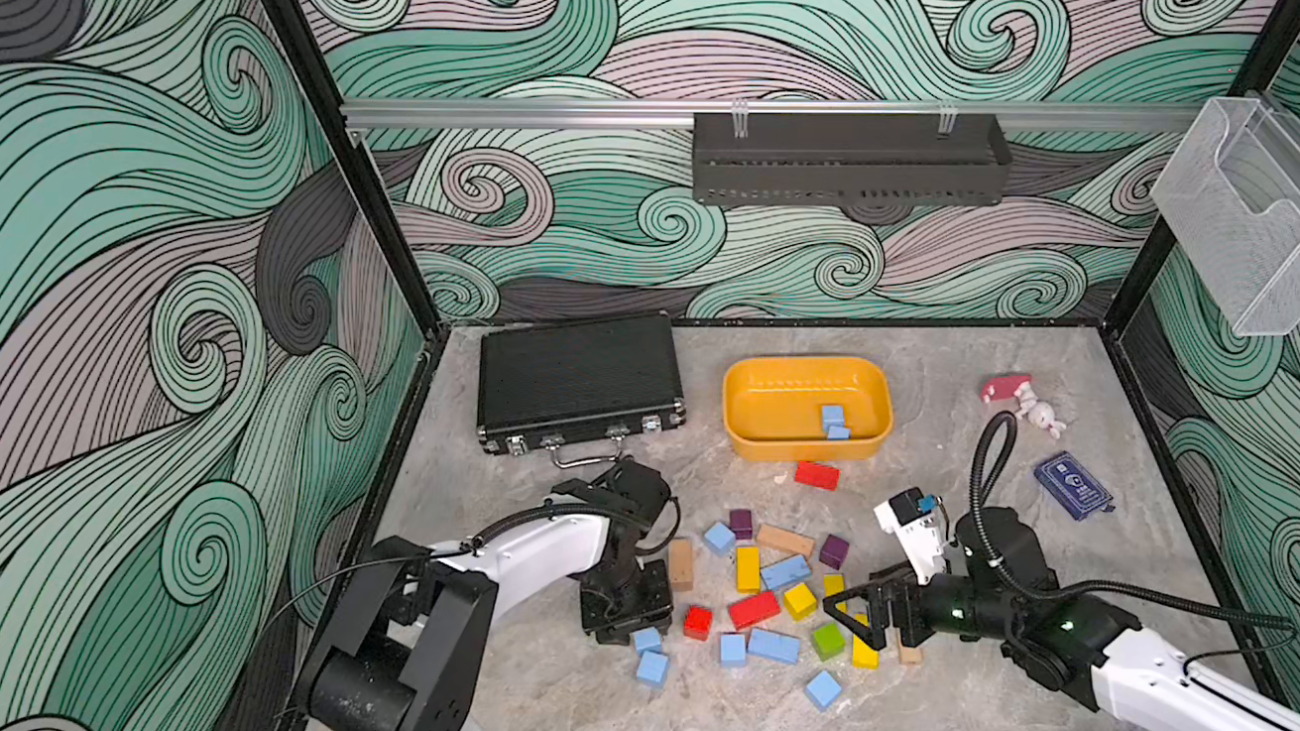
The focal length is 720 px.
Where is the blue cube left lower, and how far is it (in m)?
(652, 668), 0.840 m
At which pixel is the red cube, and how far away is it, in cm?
(697, 622), 88.3 cm
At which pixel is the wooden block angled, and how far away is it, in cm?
(768, 535), 97.6 cm
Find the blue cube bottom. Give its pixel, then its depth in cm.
(823, 691), 82.4 cm
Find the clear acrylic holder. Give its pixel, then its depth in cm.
(1256, 214), 80.2 cm
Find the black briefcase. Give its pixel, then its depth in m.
(522, 383), 1.068 m
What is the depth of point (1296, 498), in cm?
88.4
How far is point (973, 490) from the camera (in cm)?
62.5
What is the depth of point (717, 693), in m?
0.845
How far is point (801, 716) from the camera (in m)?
0.830
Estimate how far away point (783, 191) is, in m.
1.059
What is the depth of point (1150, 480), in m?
1.039
